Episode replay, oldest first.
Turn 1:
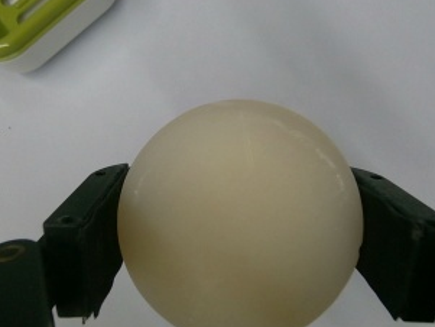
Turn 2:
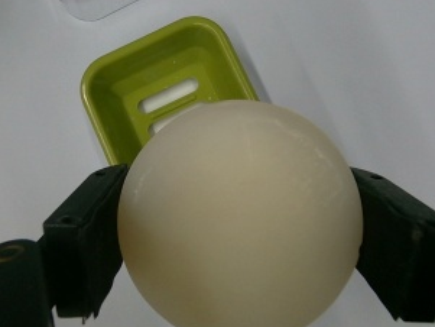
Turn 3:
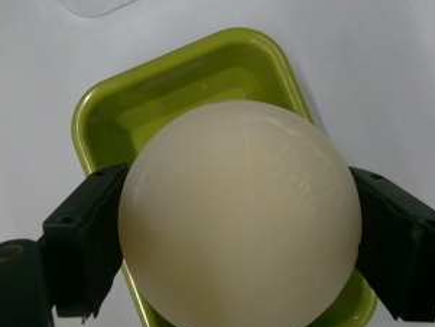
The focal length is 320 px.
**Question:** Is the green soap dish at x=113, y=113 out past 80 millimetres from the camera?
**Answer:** Yes.

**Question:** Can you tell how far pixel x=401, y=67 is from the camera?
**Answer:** 158 millimetres.

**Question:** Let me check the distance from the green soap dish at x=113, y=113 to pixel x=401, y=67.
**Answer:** 141 millimetres.

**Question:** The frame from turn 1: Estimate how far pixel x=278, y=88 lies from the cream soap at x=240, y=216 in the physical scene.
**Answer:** 130 millimetres.

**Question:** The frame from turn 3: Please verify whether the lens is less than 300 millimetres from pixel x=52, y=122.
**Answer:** Yes.

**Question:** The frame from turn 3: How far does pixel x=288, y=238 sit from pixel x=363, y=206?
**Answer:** 24 millimetres.

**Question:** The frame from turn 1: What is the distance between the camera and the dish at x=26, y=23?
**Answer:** 157 millimetres.

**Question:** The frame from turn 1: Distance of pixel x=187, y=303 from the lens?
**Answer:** 78 millimetres.

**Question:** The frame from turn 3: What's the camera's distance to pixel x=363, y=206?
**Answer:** 85 millimetres.

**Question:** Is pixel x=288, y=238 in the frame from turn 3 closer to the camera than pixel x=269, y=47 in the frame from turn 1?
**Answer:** Yes.

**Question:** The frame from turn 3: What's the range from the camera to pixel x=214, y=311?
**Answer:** 78 millimetres.

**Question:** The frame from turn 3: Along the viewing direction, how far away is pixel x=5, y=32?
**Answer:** 166 millimetres.

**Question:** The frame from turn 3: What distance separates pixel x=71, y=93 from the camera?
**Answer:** 164 millimetres.

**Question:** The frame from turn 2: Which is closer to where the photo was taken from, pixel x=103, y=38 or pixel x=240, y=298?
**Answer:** Pixel x=240, y=298.

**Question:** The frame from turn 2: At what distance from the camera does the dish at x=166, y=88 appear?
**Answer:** 207 millimetres.

